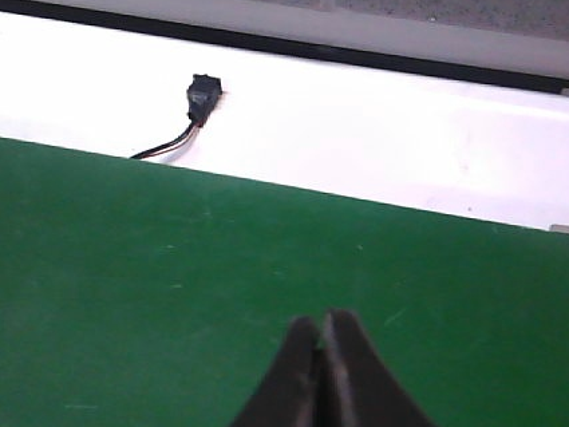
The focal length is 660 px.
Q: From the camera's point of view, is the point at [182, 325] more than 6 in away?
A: Yes
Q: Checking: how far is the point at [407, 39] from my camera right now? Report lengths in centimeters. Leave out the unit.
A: 47.1
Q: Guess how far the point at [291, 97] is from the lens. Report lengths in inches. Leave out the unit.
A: 18.9
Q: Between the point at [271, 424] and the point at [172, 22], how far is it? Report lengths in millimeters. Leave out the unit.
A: 495
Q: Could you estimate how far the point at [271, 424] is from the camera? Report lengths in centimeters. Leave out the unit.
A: 7.9
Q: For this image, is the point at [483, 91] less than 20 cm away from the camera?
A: No
